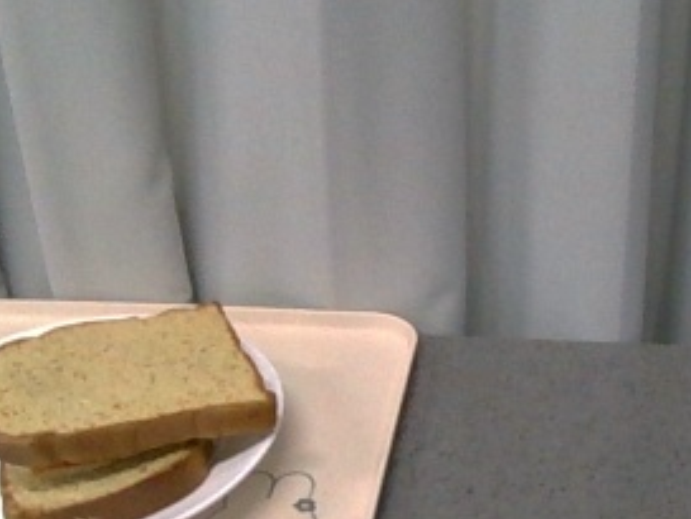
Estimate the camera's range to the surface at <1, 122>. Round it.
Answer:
I'd say 68 cm.
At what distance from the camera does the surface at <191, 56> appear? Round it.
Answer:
64 cm.
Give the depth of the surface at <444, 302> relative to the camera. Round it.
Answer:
Depth: 69 cm.
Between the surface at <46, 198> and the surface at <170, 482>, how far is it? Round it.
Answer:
About 25 cm apart.
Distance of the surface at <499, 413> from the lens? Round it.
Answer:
Somewhere near 60 cm.
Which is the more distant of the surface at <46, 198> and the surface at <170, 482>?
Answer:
That would be the surface at <46, 198>.
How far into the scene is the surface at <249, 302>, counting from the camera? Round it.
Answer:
I'd estimate 71 cm.
